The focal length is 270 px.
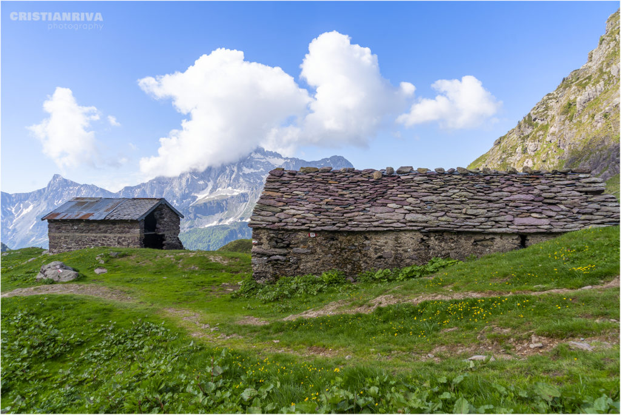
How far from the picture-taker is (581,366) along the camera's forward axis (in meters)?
3.96

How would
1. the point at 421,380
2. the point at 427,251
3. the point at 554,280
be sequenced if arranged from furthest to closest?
the point at 427,251
the point at 554,280
the point at 421,380

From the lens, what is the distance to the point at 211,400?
4602mm

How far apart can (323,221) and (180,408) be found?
12.2 metres

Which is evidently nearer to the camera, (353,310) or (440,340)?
(440,340)

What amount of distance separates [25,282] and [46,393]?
54.7 ft

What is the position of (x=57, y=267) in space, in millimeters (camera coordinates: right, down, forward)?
(-16885, 3984, 18125)

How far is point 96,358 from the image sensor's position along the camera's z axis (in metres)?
8.16

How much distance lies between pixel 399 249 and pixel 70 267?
2163 centimetres

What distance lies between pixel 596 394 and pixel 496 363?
1714 millimetres

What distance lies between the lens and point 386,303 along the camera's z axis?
9594 millimetres

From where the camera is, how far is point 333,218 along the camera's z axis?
1628 cm

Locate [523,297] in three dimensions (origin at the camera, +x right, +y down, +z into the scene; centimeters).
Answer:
(587, 249, 750)

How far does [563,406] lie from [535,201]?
17.4 meters

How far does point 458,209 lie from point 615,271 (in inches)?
337

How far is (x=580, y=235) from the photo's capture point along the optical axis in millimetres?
11023

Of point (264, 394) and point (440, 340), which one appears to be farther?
point (440, 340)

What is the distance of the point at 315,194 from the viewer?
60.6 feet

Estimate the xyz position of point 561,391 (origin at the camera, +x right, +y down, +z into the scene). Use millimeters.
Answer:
(3002, 2204, 3254)

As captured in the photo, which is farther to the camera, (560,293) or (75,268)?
(75,268)

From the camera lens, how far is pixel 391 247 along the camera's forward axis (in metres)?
15.3

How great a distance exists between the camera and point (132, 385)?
561cm

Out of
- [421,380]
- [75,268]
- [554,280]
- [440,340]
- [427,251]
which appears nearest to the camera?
[421,380]
